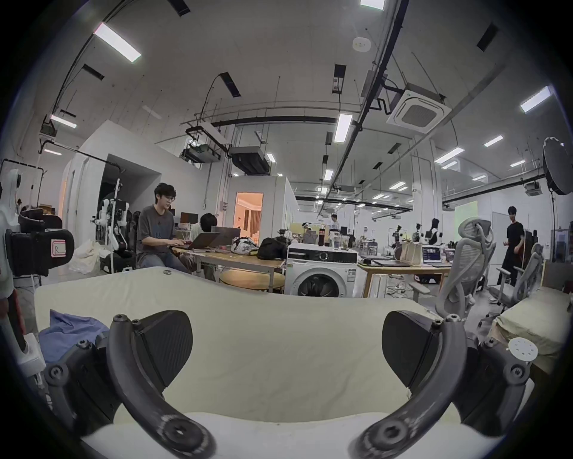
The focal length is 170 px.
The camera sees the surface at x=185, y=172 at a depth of 4.9 m.
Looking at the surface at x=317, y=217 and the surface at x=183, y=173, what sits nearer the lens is the surface at x=183, y=173.
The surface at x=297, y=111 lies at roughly 4.8 m from the camera.
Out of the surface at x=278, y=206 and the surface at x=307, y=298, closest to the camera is the surface at x=307, y=298.
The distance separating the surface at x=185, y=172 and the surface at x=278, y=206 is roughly 3.6 m.
